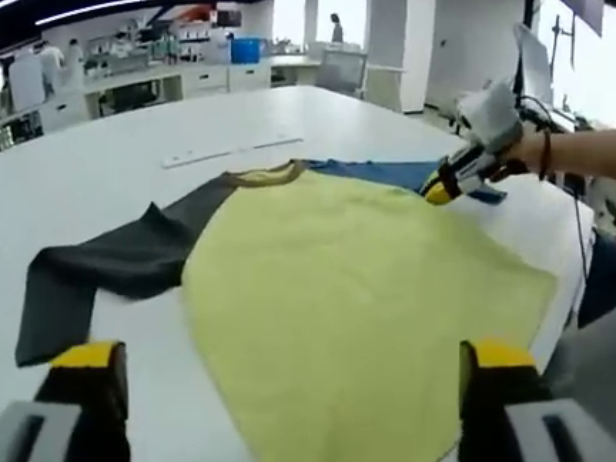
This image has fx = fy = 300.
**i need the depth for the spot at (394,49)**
3.708 meters

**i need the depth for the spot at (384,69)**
3.195 meters

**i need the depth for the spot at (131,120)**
0.755 meters

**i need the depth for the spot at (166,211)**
0.366 meters

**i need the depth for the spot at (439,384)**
0.199 meters

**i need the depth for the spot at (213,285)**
0.269 meters

